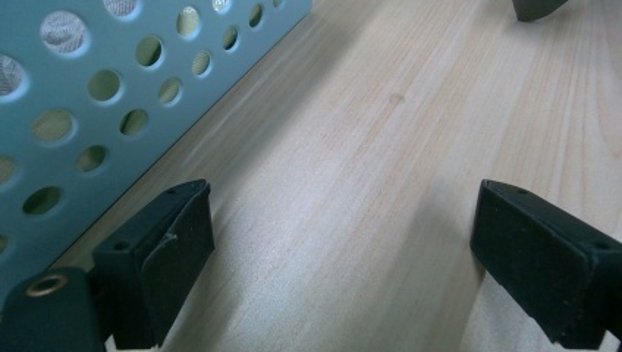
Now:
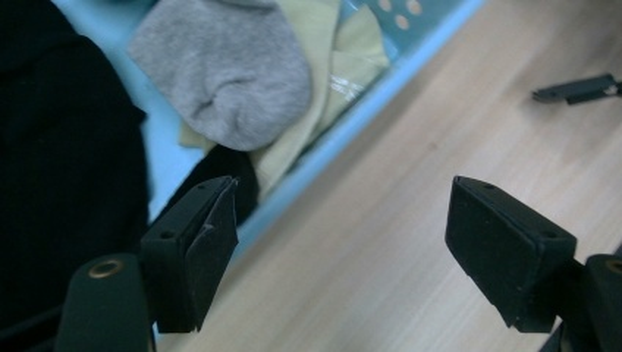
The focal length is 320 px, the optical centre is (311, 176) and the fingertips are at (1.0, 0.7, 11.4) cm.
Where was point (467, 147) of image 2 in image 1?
[453, 89]
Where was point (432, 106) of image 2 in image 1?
[375, 53]
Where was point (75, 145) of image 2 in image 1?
out of view
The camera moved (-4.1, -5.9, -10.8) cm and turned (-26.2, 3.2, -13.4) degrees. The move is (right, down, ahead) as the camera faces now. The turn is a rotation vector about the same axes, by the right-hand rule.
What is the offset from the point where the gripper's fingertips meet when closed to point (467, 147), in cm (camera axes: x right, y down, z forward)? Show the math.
Same point in image 1: (453, 89)
Lens distortion: small
With the camera's turn undone = (453, 89) rotated by (26.2, -3.2, 13.4) degrees = (502, -51)
Parallax in y = -51 - 147 = -198 px
Pixels from centre = -51 - 176 = -227 px
Depth = (focal length * move down - pixels from centre * move ahead) / parallax = (320 * (-5.9) - (-227) * (-10.8)) / (-198) = (-1888 - 2451.6) / (-198) = -4339.6 / (-198) = 21.9 cm
Right of the camera = (x - centre x) * depth / focal length = (467 - 311) * 21.9 / 320 = 10.7 cm
Down from the camera = (y - centre y) * depth / focal length = (147 - 176) * 21.9 / 320 = -2.0 cm
From the fingertips = (right, down, depth) - fingertips = (10.7, -2.0, 21.9) - (1.0, 0.7, 11.4) = (9.7, -2.7, 10.5) cm
Is that point where the fingertips would close? no
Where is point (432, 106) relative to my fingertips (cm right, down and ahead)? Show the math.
Same point in image 1: (375, 53)
Lens distortion: small
With the camera's turn undone = (375, 53) rotated by (26.2, -3.2, 13.4) degrees = (432, -137)
Parallax in y = -137 - 106 = -243 px
Pixels from centre = -137 - 176 = -313 px
Depth = (focal length * move down - pixels from centre * move ahead) / parallax = (320 * (-5.9) - (-313) * (-10.8)) / (-243) = (-1888 - 3380.4) / (-243) = -5268.4 / (-243) = 21.7 cm
Right of the camera = (x - centre x) * depth / focal length = (432 - 311) * 21.7 / 320 = 8.2 cm
Down from the camera = (y - centre y) * depth / focal length = (106 - 176) * 21.7 / 320 = -4.7 cm
From the fingertips = (right, down, depth) - fingertips = (8.2, -4.7, 21.7) - (1.0, 0.7, 11.4) = (7.2, -5.4, 10.3) cm
Is that point where the fingertips would close? no
